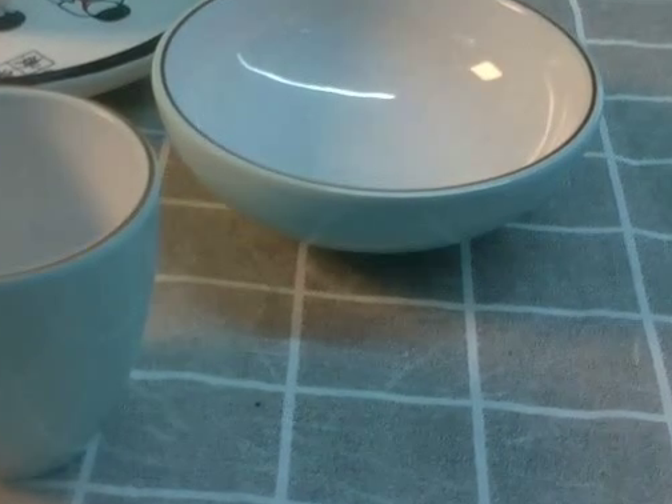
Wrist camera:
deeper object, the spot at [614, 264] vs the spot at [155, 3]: The spot at [155, 3]
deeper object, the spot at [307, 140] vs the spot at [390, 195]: The spot at [307, 140]
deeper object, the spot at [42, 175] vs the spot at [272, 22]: The spot at [272, 22]
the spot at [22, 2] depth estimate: 44.0 cm
